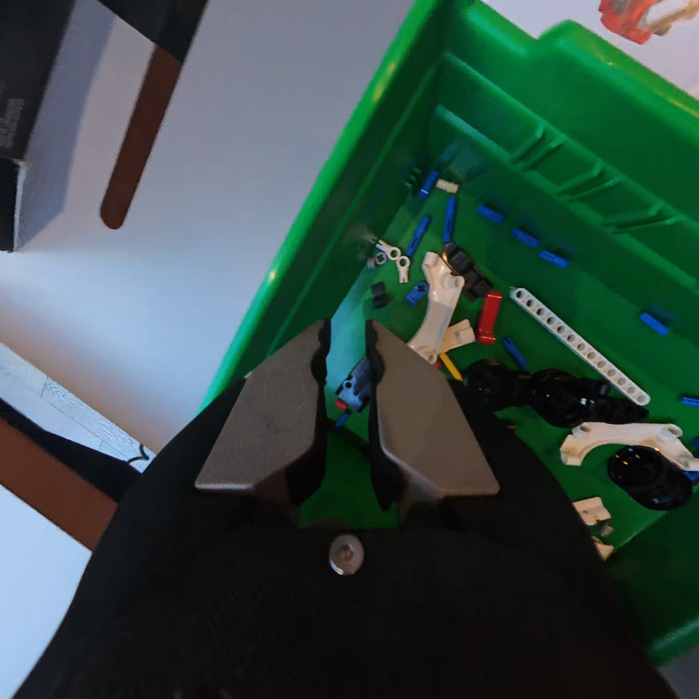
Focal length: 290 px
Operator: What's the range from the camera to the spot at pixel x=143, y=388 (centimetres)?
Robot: About 24.7 centimetres
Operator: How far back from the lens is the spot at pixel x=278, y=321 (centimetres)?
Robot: About 12.4 centimetres
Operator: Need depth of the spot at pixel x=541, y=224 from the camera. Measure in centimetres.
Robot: About 15.1 centimetres
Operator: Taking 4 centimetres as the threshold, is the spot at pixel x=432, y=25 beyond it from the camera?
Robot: Yes
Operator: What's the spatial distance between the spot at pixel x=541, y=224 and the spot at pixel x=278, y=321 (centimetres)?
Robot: About 14.2 centimetres
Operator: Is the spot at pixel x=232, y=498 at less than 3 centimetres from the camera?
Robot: No
